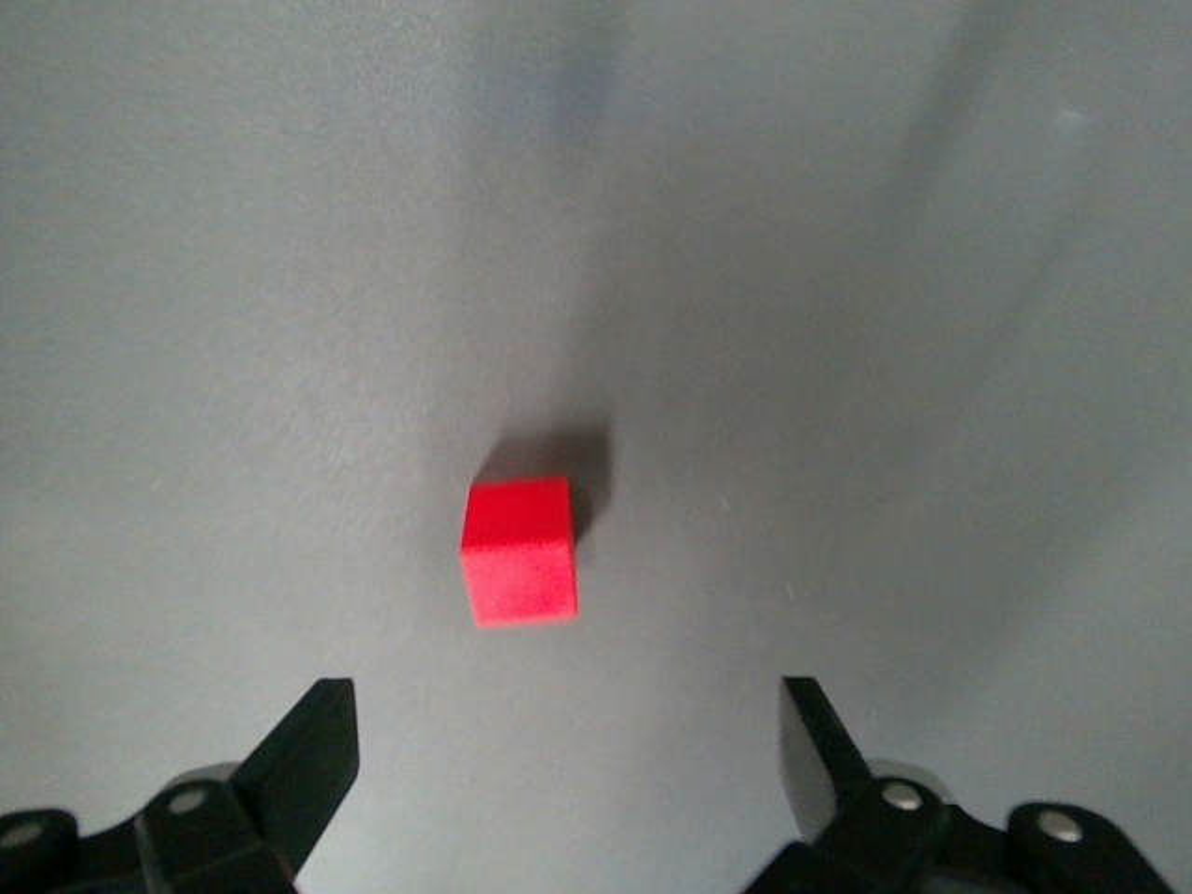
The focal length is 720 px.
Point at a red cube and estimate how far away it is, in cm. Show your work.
Pixel: (518, 535)
Edge pixels: (512, 482), (523, 622)
Apparent size = sqrt((523 - 512)^2 + (622 - 482)^2) = 140 px
Actual size: about 4.8 cm
Depth = focal length * actual size / apparent size = 720 * 4.8 / 140 = 24.7 cm
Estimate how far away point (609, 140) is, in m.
0.193
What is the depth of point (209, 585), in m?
0.279
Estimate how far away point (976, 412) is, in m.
0.246
